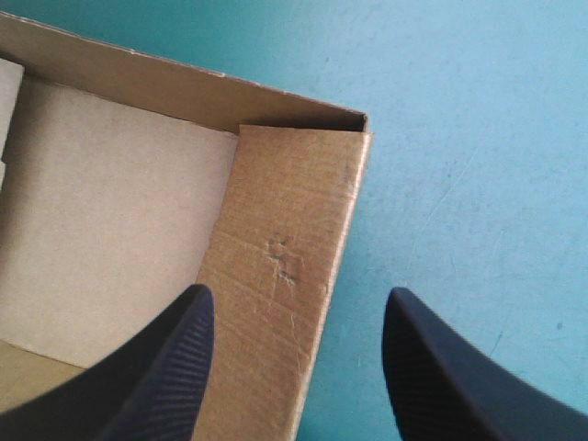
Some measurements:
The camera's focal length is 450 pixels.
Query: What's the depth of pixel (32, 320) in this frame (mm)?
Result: 299 mm.
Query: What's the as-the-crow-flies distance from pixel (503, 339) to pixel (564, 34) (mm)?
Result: 203 mm.
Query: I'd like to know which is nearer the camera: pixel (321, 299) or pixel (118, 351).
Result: Pixel (118, 351).
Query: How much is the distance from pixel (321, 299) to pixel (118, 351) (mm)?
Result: 110 mm.
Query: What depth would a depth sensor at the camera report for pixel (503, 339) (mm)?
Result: 293 mm.
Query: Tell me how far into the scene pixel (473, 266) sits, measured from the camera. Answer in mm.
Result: 297 mm.
